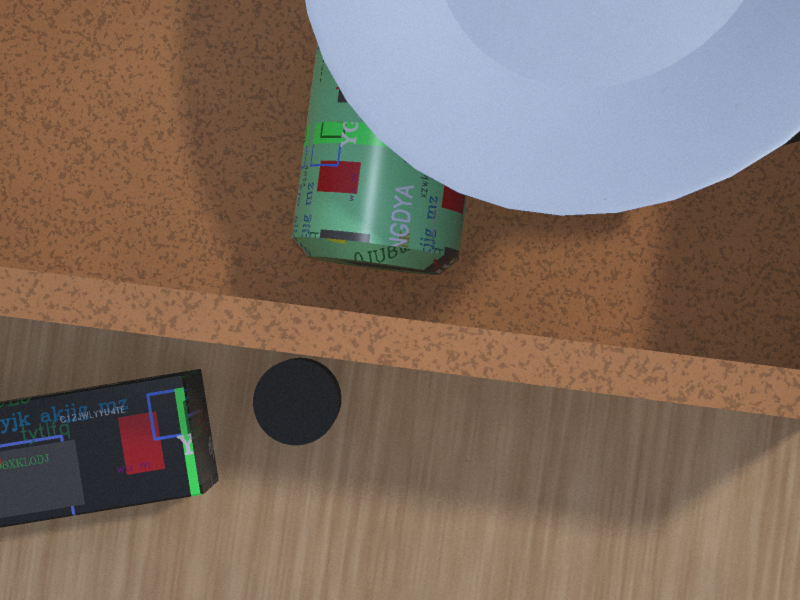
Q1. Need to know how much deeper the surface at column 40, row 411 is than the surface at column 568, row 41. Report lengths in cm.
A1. roughly 5.9 cm

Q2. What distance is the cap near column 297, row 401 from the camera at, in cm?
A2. roughly 40.1 cm

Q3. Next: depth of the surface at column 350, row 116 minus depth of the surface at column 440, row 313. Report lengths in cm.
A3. roughly -5.7 cm

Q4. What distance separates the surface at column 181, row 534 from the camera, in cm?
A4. roughly 41.9 cm

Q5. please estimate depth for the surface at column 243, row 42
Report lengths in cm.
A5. roughly 42.0 cm

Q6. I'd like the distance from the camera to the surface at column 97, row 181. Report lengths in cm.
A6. roughly 41.9 cm

